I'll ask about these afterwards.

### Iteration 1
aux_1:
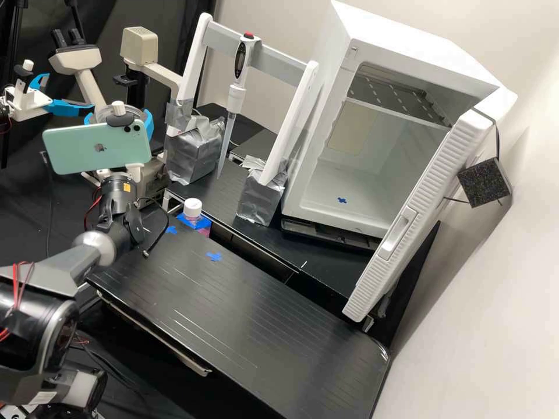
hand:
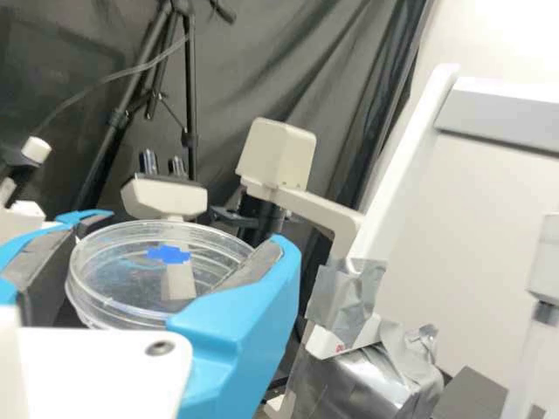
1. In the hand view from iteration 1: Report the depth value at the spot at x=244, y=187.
It's 17.3 inches away.

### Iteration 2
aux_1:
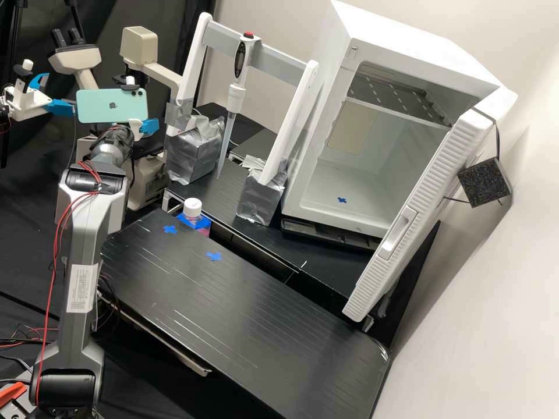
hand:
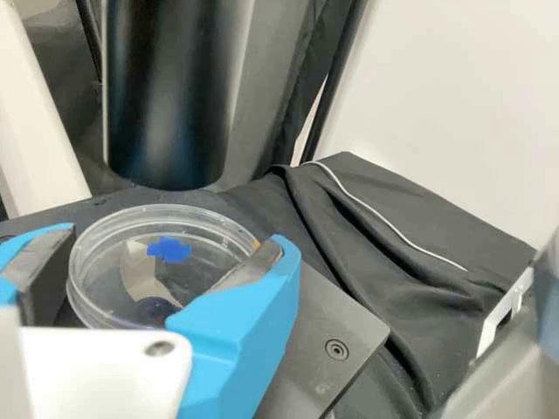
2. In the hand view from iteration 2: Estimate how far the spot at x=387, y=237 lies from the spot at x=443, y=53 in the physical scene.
Around 15.9 inches, point to point.
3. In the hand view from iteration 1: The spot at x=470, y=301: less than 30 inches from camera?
no
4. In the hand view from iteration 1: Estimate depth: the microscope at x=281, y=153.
Approximately 16.0 inches.
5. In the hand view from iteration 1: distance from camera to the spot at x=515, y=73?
Depth: 32.6 inches.
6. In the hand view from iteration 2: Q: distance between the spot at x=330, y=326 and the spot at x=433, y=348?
Estimated: 12.8 inches.
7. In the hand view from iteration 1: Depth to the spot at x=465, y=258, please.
About 37.9 inches.
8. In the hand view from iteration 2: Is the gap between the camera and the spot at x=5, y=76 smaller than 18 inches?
yes
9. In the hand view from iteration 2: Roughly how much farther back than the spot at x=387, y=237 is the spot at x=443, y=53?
Something like 5.0 inches.
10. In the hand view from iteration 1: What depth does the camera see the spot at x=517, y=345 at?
Close to 34.4 inches.
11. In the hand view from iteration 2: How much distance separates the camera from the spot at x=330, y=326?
Roughly 8.1 inches.
